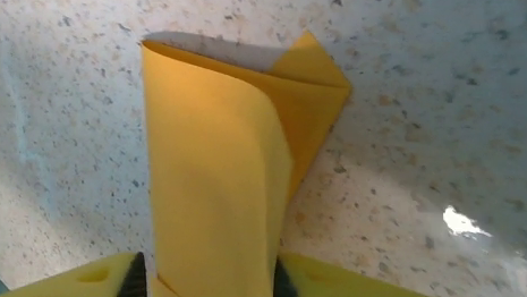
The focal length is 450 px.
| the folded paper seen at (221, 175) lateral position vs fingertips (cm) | 0.5 right |
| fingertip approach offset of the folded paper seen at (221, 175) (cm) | 4.7 |
